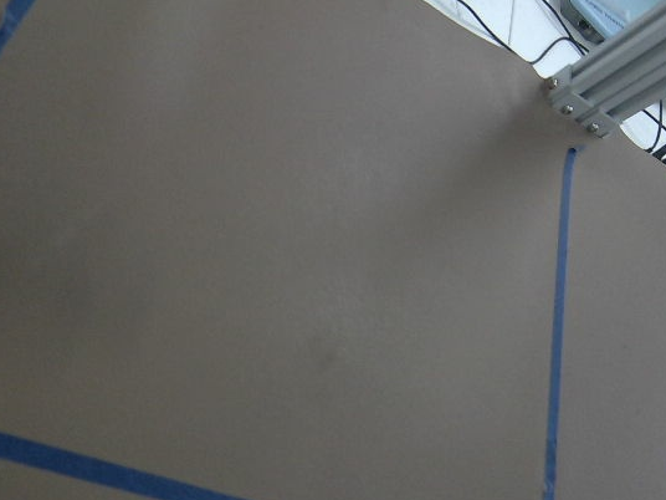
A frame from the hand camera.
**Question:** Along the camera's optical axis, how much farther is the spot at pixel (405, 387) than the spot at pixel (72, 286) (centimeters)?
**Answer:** Approximately 7.0 cm.

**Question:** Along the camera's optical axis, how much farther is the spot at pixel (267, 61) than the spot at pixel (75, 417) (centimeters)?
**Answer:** Approximately 12.2 cm.

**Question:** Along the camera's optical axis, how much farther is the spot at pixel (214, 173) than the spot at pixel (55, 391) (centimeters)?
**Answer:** Approximately 7.6 cm.

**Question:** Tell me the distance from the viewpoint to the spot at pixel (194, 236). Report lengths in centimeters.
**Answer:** Approximately 31.0 cm.

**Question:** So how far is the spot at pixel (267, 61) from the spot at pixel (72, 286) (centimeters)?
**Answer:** Approximately 19.1 cm.

